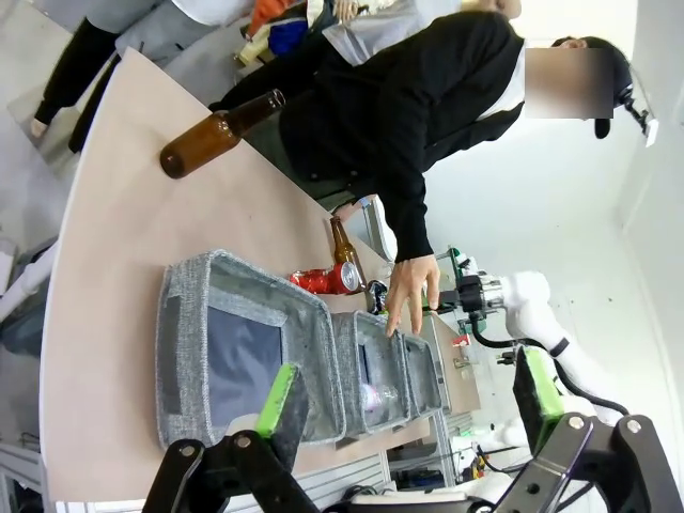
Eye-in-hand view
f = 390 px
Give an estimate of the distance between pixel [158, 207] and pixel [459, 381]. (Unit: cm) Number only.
220.0
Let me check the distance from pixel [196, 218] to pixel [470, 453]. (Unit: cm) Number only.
196.0
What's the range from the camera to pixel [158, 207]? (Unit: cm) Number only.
46.4
